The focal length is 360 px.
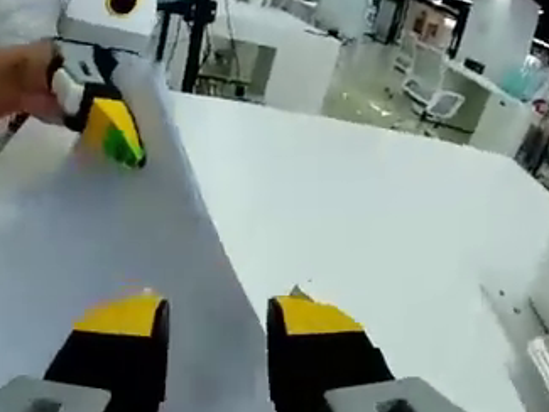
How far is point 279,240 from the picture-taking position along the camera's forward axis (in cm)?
36.1

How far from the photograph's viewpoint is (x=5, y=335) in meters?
0.180

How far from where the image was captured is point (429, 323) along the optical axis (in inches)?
12.47

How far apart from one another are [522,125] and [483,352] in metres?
3.511

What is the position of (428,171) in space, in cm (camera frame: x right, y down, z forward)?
(29.0, -5.3, 62.3)

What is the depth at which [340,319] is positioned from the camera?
0.103m

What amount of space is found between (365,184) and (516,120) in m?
3.253

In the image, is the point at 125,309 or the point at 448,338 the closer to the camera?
the point at 125,309

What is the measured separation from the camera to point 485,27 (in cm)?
452.5

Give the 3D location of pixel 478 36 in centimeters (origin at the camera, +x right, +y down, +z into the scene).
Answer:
(348.7, -252.0, 465.6)

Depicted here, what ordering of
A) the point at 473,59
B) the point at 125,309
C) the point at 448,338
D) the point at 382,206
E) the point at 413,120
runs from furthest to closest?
the point at 473,59
the point at 413,120
the point at 382,206
the point at 448,338
the point at 125,309

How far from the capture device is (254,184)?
1.409 feet

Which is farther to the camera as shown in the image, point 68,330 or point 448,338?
point 448,338

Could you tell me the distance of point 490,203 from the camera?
58.9cm

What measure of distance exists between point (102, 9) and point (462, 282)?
459mm

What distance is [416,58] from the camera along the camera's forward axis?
10.233ft

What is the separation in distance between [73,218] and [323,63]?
1935 mm

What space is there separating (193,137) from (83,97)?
0.963 feet

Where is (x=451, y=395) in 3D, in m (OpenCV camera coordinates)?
(0.157, 0.169, 0.248)

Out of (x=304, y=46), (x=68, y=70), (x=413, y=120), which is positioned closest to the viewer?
(x=68, y=70)

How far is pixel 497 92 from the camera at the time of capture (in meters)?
2.845

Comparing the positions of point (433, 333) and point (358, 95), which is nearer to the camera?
point (433, 333)

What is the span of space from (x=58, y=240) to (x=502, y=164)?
0.991 m
